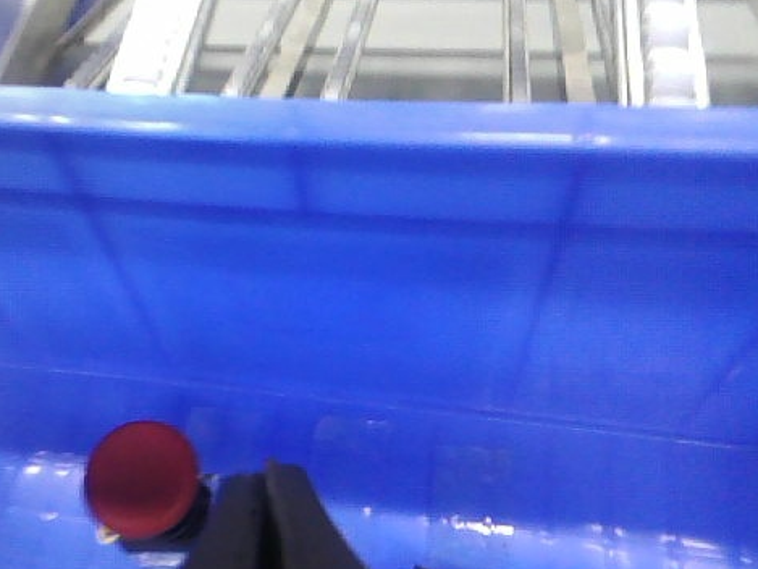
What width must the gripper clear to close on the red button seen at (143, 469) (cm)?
roughly 3.5 centimetres
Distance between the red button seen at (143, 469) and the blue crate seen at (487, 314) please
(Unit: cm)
roughly 11.6 centimetres
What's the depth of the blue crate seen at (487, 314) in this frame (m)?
roughly 0.244 metres
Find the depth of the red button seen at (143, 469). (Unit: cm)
roughly 24.3 centimetres
